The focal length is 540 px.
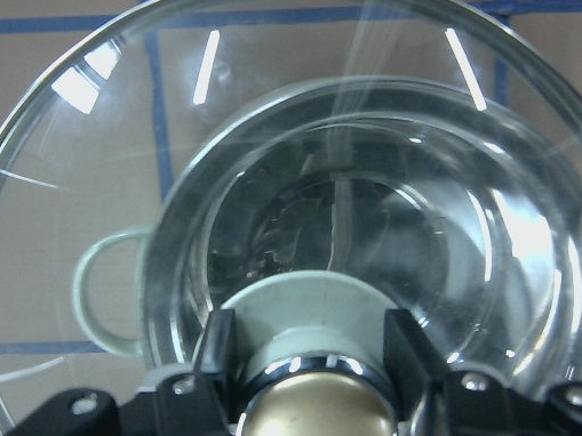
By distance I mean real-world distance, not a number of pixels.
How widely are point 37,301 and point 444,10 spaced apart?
32.8cm

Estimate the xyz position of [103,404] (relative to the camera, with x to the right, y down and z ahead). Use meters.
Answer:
(-0.037, 0.037, 0.105)

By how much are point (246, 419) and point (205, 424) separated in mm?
36

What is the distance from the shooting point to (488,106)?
0.196m

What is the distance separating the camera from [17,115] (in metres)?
0.183

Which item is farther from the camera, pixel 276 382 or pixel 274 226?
pixel 274 226

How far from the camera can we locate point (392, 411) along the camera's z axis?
0.132 metres

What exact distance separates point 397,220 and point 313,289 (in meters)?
0.121

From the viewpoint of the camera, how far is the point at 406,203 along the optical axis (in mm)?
258

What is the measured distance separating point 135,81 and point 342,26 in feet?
0.486

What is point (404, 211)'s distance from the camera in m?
0.262

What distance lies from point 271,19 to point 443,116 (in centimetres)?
20.0

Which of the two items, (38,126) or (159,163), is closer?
(38,126)

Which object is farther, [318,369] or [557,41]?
[557,41]

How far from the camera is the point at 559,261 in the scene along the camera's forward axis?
21.6 cm

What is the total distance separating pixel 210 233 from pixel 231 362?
10.4 centimetres

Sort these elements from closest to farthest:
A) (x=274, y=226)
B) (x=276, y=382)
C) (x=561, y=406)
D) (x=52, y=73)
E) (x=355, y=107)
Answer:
(x=561, y=406)
(x=276, y=382)
(x=52, y=73)
(x=355, y=107)
(x=274, y=226)

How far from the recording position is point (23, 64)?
1.183 feet

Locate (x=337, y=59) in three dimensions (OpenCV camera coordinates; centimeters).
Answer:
(3.3, -11.1, 37.6)

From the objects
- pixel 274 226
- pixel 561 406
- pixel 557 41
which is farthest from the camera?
pixel 557 41

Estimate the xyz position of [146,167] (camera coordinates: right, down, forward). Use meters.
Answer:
(-0.104, -0.037, 0.382)

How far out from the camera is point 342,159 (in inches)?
9.57

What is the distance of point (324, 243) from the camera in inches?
10.70
